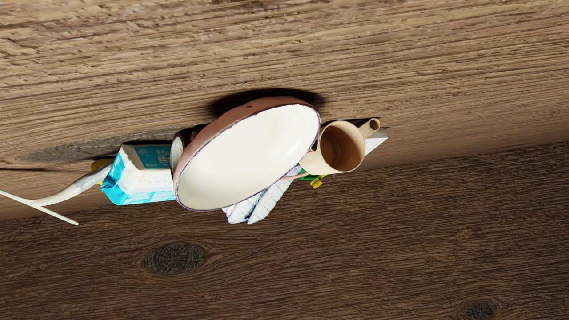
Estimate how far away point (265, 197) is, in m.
0.847
